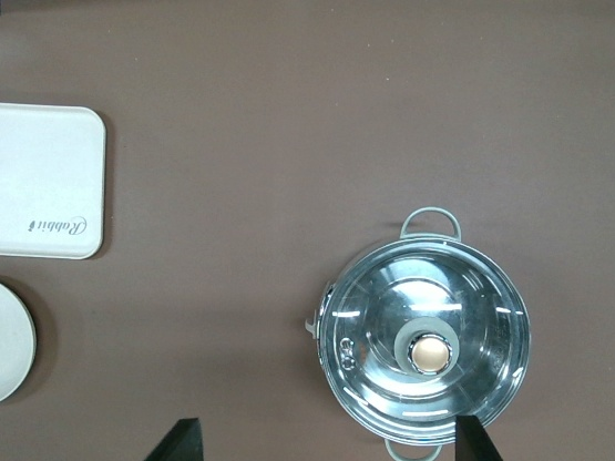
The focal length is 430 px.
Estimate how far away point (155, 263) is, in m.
0.630
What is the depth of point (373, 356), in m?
0.576
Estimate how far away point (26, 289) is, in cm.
63.7
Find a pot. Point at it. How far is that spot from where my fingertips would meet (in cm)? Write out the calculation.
Where the fingertips would meet: at (329, 423), depth ~ 16.4 cm
Pot: at (419, 327), depth ~ 45.5 cm
Forward = object depth - fingertip depth = 45.5 - 16.4 = 29.1 cm
Right of the fingertips ~ 7.6 cm
Down from the fingertips ~ 0.4 cm
Straight-line distance = sqrt(forward**2 + right**2 + down**2) = sqrt(29.1**2 + 7.6**2 + 0.4**2) = 30.1 cm
